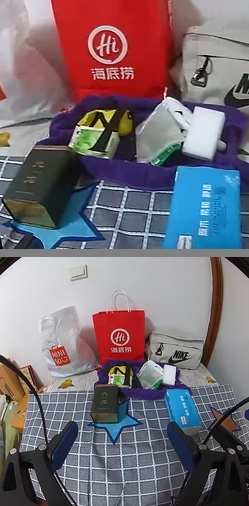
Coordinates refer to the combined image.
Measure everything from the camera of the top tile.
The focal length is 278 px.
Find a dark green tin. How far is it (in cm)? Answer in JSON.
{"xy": [40, 186], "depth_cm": 36.2}
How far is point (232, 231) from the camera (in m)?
0.294
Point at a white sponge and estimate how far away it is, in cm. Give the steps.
Pixel: (201, 133)
Endpoints: (187, 129), (220, 137)
Size in the image = √((220 - 187)² + (137 - 129)²) = 34 px
Physical size ≈ 5.4 cm
Depth = focal length × physical size / size in the image = 278 × 5.4 / 34 = 44.2 cm
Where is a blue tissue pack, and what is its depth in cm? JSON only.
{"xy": [203, 227], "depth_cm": 30.1}
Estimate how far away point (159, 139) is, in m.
0.477
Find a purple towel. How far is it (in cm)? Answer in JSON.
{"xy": [166, 172], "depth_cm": 40.6}
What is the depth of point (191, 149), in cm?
43.0
